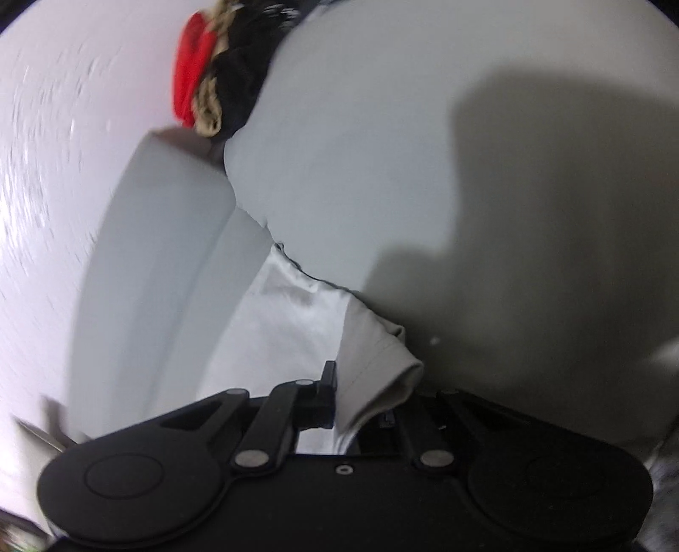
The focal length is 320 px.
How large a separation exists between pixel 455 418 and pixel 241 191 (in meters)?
0.388

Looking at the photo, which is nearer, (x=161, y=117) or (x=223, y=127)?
(x=223, y=127)

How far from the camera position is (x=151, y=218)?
46.4cm

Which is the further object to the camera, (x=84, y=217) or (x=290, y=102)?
(x=84, y=217)

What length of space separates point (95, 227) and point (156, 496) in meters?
0.731

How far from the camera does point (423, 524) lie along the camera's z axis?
0.133ft

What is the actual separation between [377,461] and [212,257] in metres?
0.500

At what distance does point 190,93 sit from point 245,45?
0.100m

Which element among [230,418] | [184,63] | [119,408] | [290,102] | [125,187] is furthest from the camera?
[119,408]

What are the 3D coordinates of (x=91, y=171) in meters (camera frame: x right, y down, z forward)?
(-0.539, -0.264, 0.460)

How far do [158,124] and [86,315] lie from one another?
420 mm

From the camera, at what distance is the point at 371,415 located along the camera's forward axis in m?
0.091

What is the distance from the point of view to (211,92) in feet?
1.075

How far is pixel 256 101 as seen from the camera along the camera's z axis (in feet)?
1.065

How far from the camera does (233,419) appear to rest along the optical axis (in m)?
0.075

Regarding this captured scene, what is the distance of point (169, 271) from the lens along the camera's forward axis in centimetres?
50.0

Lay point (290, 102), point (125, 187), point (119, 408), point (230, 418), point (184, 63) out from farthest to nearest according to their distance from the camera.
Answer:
1. point (119, 408)
2. point (125, 187)
3. point (184, 63)
4. point (290, 102)
5. point (230, 418)

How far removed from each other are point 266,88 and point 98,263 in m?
0.456

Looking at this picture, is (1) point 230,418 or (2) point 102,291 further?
(2) point 102,291

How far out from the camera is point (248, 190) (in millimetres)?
342

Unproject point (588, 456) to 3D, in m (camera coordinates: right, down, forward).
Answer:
(0.053, 0.035, 0.048)

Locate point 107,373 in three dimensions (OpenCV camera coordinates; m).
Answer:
(-0.533, 0.167, 0.538)

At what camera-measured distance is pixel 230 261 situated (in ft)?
1.342
